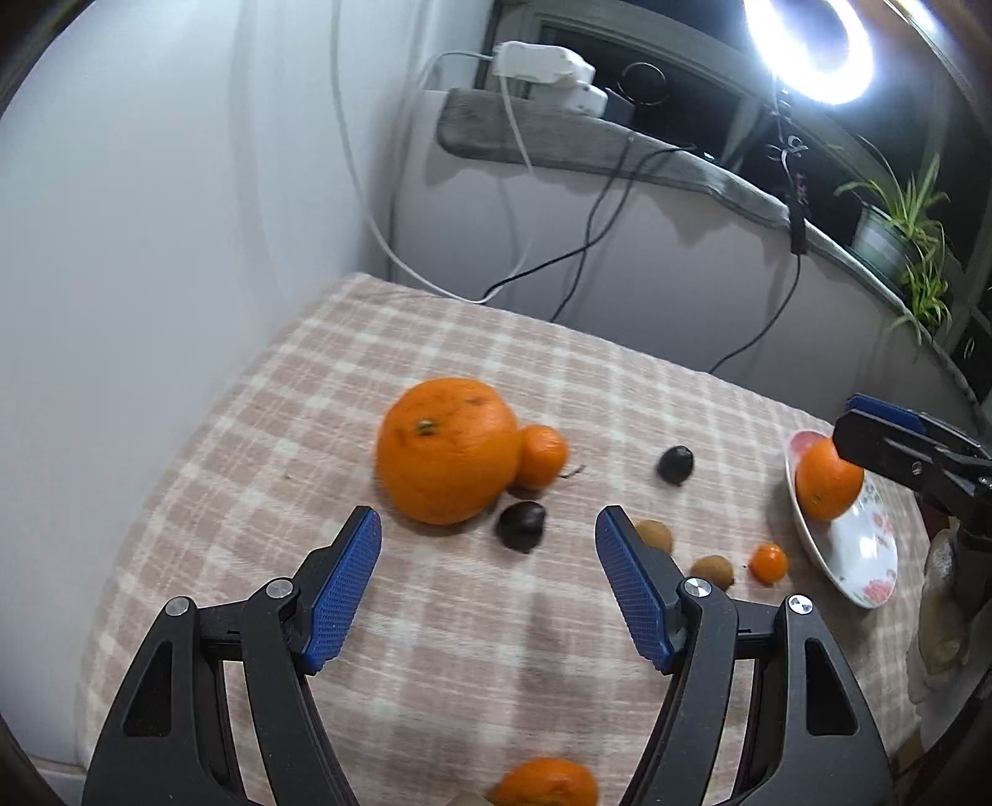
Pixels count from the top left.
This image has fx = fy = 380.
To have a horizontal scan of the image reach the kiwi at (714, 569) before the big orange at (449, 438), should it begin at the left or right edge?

right

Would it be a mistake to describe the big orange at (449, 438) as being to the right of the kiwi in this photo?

yes

